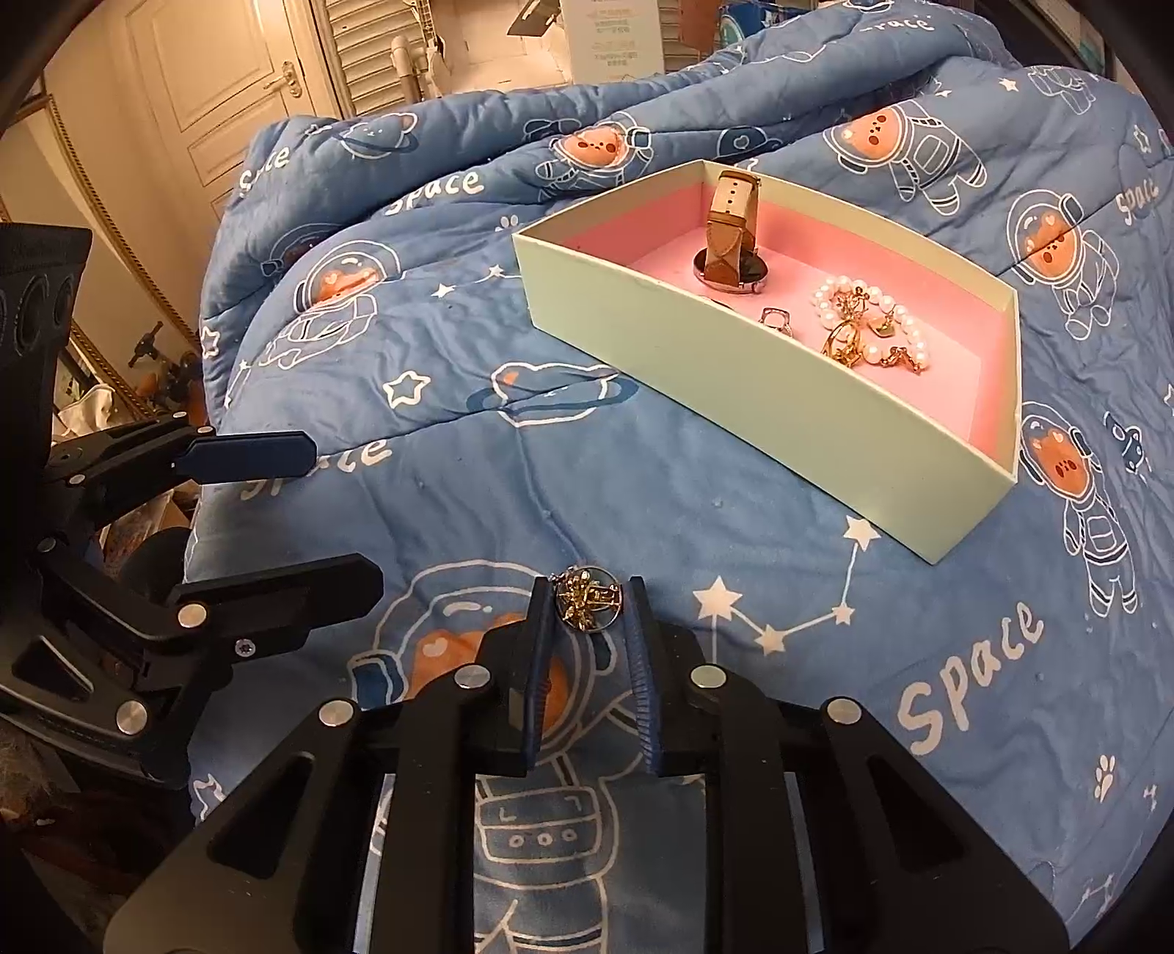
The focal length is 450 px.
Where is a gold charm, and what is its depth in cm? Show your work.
Location: (588, 597)
Opposite edges: (585, 566), (592, 632)
Size in pixels = √((592 - 585)² + (632 - 566)²) = 66 px
Actual size ≈ 1.9 cm
Depth = focal length · actual size / size in pixels = 450 · 1.9 / 66 = 13.0 cm
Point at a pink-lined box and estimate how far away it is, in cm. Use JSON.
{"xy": [919, 452], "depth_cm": 9.8}
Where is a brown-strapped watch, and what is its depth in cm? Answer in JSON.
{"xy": [731, 263], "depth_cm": 18.9}
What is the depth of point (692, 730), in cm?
7.0
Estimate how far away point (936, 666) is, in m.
0.097
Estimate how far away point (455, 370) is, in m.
0.187
